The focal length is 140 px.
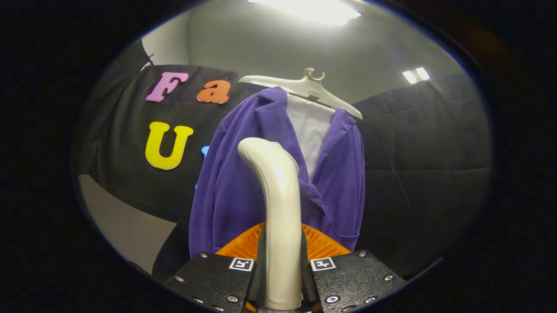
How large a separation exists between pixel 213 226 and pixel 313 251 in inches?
7.17

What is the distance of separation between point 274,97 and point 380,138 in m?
0.710

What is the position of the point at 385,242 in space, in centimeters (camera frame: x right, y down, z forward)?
(52.7, 47.3, 46.2)

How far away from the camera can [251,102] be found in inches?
10.50

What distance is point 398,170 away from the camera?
0.525 metres

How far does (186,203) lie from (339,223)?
78.4 centimetres

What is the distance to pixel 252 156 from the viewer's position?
14.7 cm

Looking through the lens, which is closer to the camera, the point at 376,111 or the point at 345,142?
the point at 345,142

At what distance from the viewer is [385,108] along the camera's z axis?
2.146 feet

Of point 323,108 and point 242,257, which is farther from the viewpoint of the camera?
point 323,108

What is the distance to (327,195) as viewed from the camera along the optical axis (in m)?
0.270

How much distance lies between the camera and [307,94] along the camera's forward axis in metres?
0.334

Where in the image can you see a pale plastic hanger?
[304, 87]

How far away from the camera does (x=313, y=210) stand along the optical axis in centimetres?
25.2

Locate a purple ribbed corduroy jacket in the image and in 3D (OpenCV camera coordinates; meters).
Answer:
(241, 185), at (-0.066, 0.044, 0.221)

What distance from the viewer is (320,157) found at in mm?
280

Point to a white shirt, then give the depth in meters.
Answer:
(310, 130), 0.305 meters

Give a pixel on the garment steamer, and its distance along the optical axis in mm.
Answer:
[278,196], 120 mm

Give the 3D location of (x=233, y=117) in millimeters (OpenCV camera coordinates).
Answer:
(-97, -103, 260)

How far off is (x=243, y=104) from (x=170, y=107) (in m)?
0.777

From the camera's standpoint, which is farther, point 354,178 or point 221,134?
point 354,178
